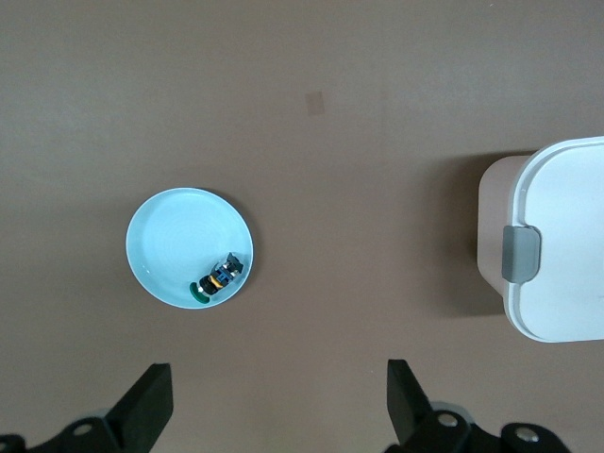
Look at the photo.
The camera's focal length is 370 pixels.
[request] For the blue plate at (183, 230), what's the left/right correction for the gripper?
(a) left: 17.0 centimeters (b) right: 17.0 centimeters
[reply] a
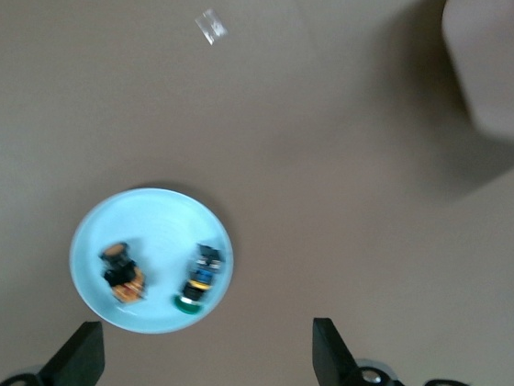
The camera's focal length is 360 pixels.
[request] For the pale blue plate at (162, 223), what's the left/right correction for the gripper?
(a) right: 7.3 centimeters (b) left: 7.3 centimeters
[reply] b
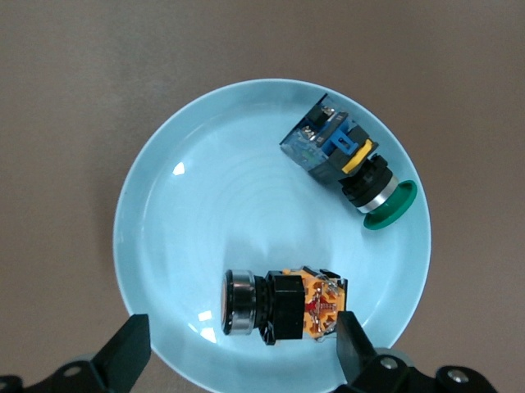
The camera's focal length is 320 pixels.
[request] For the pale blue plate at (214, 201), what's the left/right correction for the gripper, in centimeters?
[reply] Left: 2.0 centimeters
